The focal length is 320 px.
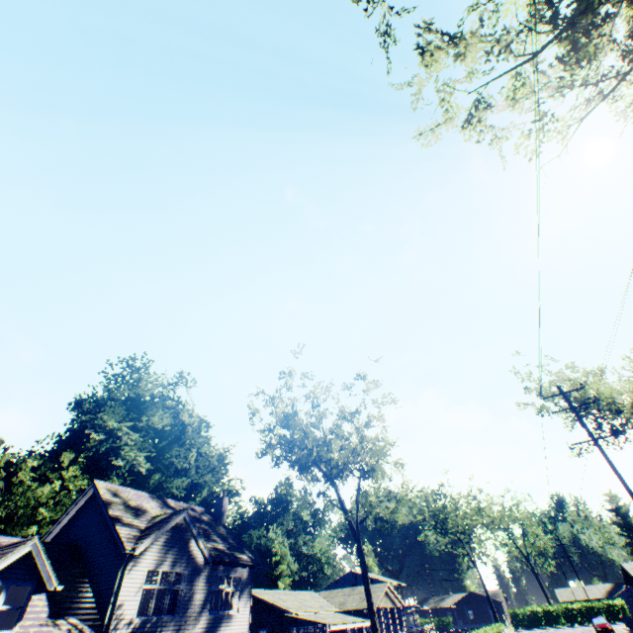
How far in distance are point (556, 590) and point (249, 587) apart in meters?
93.8

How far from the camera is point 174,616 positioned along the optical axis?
17.1 m

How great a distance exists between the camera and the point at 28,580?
1296cm

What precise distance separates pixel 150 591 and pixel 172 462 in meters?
34.3

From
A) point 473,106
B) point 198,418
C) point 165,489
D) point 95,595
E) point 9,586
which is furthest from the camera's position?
point 198,418

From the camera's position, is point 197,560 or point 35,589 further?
point 197,560

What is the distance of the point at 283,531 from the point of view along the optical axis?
6694 cm

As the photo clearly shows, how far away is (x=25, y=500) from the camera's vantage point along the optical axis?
3259cm

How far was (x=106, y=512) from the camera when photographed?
1856cm

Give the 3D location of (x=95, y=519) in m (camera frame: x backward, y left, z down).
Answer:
(-19.28, 13.47, 12.38)

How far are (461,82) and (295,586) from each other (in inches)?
3387

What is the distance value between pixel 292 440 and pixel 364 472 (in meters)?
9.15

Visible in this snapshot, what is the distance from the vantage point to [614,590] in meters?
69.3

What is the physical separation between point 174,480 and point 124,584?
36133 millimetres

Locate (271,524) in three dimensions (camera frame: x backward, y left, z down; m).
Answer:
(-73.56, 10.46, 48.39)

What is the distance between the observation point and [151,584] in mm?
17109

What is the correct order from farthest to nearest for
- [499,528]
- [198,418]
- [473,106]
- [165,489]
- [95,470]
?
[499,528] → [198,418] → [165,489] → [95,470] → [473,106]

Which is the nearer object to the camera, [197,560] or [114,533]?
[114,533]

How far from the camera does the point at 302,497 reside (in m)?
79.8

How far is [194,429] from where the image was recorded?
52.8 metres

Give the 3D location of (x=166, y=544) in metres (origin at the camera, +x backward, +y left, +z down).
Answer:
(-18.23, 8.63, 13.13)

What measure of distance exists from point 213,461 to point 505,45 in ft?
215

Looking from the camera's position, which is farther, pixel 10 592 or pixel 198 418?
pixel 198 418
